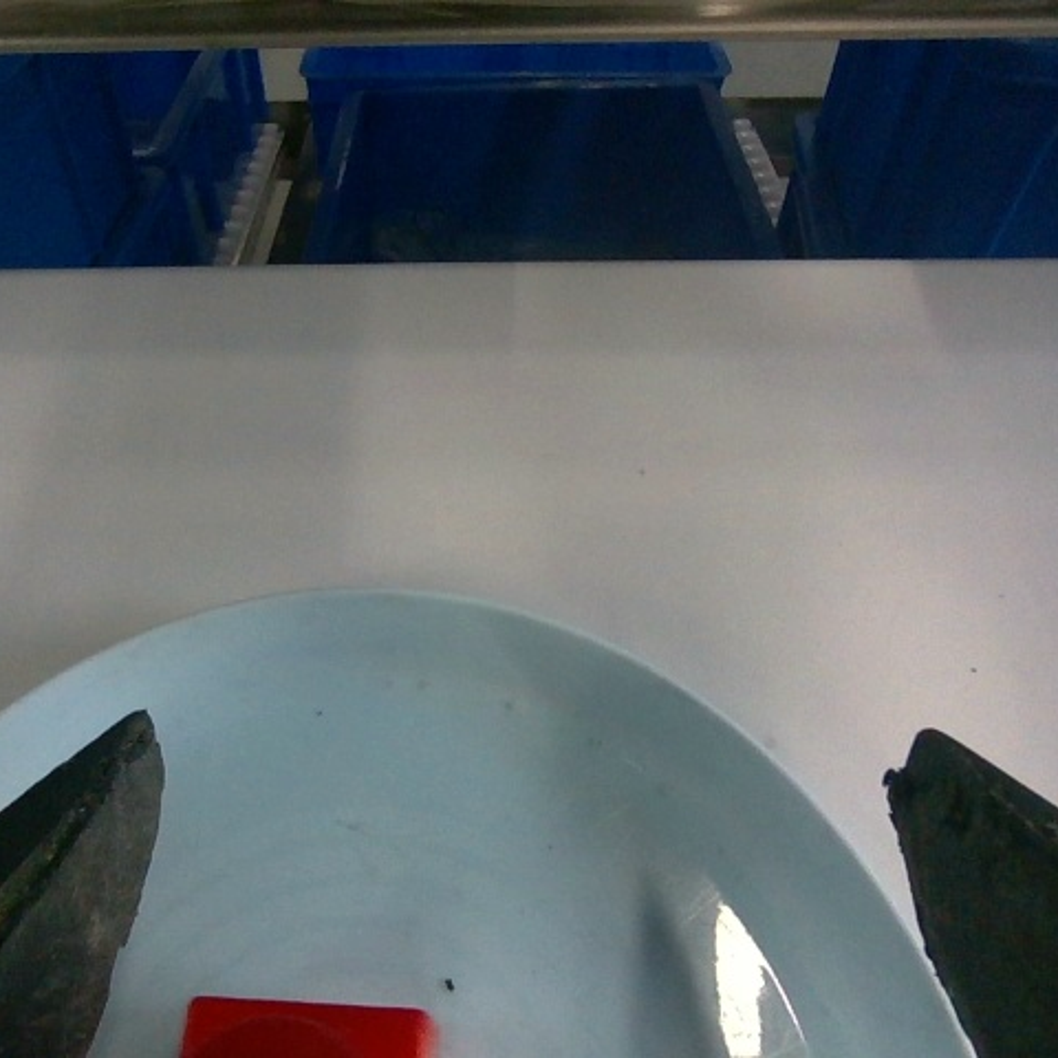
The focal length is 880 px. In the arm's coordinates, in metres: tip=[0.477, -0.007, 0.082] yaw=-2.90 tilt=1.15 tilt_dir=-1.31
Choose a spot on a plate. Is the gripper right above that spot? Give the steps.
Plate: at (457, 794)
Spot straight below the gripper: (514, 889)
Offset right in the image ≈ -0.010 m
Offset up in the image ≈ 0.017 m
Image right, in the arm's axes = (cos(yaw), sin(yaw)) = (cos(-2.90), sin(-2.90)) = (-0.971, -0.239)
Image up, in the arm's axes = (-sin(yaw), cos(yaw)) = (0.239, -0.971)
Move = offset right × image right + offset up × image up = -0.010 × (-0.971, -0.239) + 0.017 × (0.239, -0.971) = (0.014, -0.014) m
Target = tip + move = (0.477, -0.007) + (0.014, -0.014) = (0.491, -0.021) m
Length of the move = √(0.014² + (-0.014)²) = 0.01980 m
Lined up (within 0.02 m)? 0.01980 < 0.02, so yes
